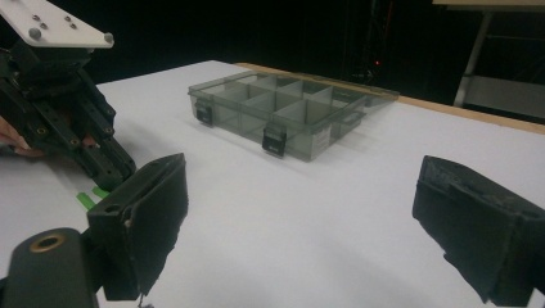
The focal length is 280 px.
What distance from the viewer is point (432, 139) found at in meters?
0.33

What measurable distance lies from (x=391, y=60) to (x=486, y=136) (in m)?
1.61

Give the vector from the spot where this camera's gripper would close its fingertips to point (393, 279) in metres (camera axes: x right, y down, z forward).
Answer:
(0.066, 0.070, 0.057)

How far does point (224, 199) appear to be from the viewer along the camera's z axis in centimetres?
23.8

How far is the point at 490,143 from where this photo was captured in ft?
1.04

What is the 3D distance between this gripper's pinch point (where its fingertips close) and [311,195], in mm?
133

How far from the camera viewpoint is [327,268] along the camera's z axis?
6.96 inches

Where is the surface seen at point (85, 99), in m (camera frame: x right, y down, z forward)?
(-0.171, -0.050, 0.254)

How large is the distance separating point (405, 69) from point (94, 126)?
1811mm

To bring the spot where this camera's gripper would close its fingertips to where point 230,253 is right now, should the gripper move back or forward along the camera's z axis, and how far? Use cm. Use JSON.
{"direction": "forward", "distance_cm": 7.6}

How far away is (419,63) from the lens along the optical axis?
1.62 m

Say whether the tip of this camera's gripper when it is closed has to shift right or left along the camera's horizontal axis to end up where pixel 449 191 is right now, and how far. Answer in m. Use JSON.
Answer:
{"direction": "right", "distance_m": 0.041}

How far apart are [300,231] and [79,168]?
232mm

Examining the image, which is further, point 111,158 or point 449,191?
point 111,158

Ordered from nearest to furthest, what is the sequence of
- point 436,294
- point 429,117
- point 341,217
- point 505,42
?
point 436,294 < point 341,217 < point 429,117 < point 505,42

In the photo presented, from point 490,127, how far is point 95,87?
45.5 cm

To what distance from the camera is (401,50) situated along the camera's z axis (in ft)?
5.51

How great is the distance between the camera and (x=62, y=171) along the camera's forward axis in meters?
0.28

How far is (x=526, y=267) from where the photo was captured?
61 millimetres

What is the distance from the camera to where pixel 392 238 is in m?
0.20

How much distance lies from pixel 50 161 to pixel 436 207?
354 millimetres

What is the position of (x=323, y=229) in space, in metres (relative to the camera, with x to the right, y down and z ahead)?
(0.038, 0.056, 0.206)

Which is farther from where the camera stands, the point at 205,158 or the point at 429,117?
the point at 429,117

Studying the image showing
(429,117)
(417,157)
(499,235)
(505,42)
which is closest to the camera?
(499,235)

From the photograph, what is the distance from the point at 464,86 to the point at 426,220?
1.67 m

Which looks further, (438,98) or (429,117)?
(438,98)

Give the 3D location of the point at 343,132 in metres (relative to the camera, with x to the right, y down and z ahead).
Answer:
(0.083, -0.024, 0.325)
